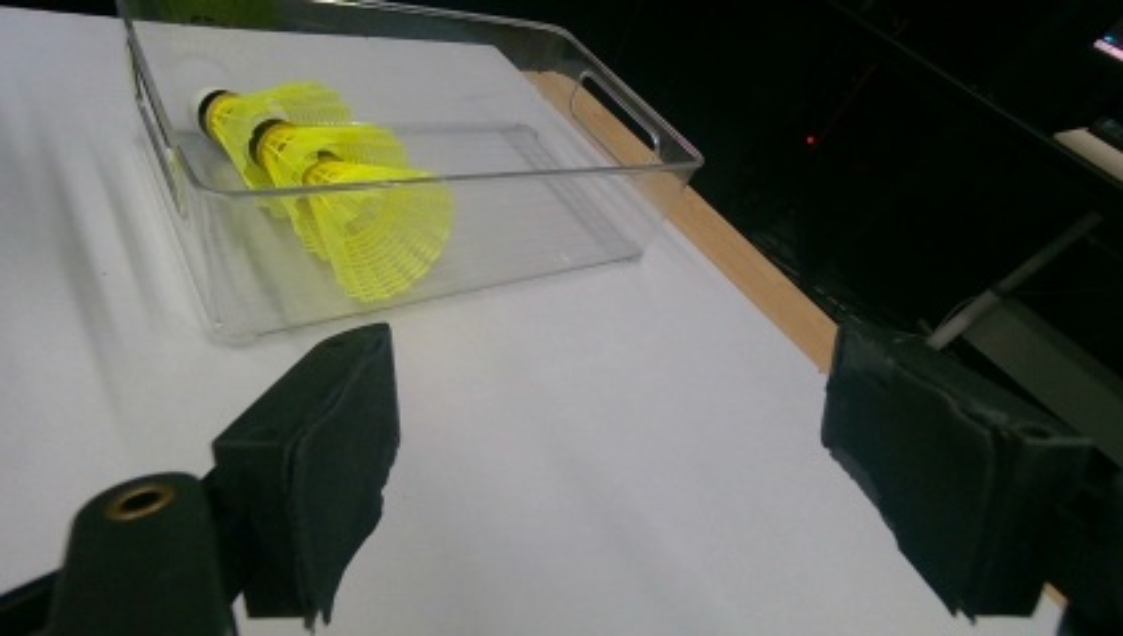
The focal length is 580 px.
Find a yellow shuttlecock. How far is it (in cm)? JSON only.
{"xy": [385, 221], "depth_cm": 22.9}
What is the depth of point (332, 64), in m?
0.34
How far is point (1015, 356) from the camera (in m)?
1.37
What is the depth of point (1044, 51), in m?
1.14
